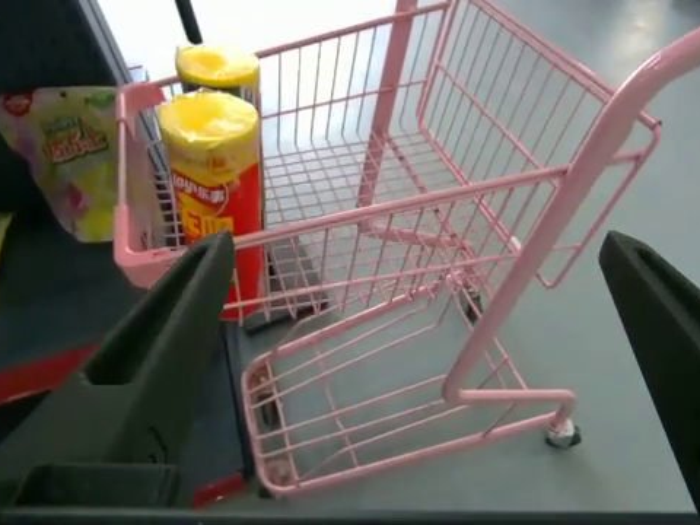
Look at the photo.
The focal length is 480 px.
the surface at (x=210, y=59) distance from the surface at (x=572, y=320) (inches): 41.6
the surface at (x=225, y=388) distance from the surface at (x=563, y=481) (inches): 27.6
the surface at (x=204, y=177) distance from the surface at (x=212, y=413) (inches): 27.4
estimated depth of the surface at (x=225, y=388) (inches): 38.0
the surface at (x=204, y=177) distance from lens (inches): 13.9
